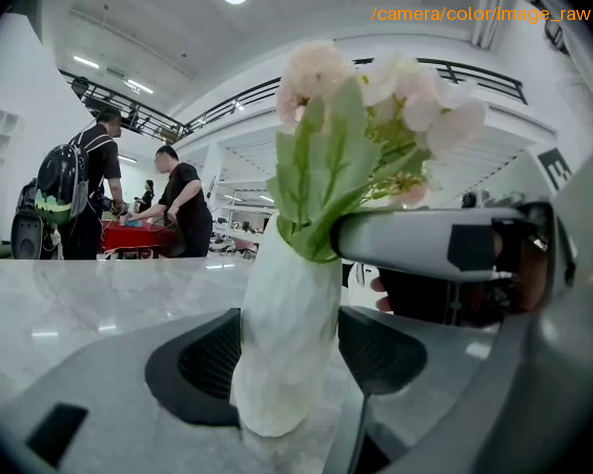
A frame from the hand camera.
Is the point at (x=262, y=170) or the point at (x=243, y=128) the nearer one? point at (x=243, y=128)
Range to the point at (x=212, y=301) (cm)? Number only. 33
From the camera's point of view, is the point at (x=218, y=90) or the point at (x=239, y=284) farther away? point at (x=218, y=90)
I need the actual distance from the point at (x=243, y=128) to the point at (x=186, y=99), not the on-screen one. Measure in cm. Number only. 465
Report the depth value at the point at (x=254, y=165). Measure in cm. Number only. 430
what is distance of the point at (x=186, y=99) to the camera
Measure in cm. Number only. 378
